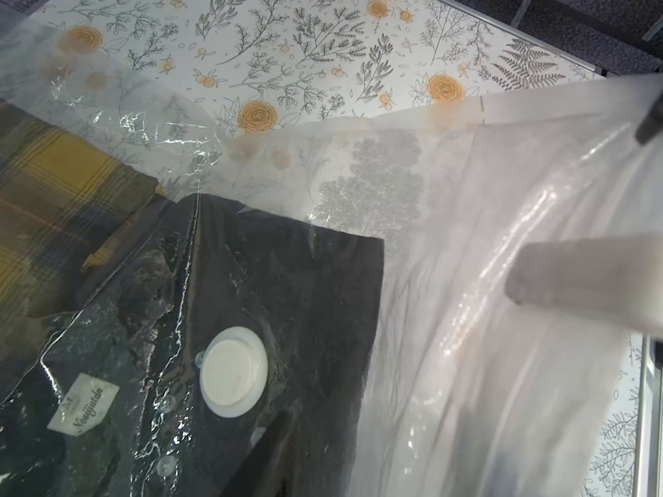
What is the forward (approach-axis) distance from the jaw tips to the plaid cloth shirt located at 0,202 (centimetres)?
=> 16 centimetres
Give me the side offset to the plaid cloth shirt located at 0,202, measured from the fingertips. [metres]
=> left: 0.26 metres
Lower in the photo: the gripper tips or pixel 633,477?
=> pixel 633,477
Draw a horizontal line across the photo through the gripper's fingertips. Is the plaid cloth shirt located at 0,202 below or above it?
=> above
